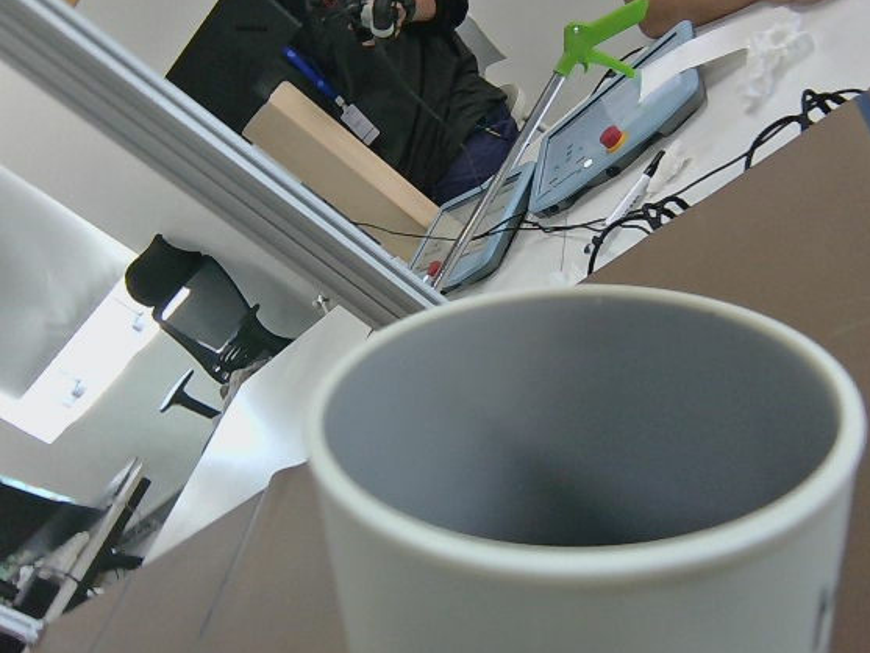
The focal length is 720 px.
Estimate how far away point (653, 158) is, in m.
0.906
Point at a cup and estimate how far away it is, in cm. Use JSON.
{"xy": [584, 477], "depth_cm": 15.6}
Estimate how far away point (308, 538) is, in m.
0.737
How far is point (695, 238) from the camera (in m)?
0.549
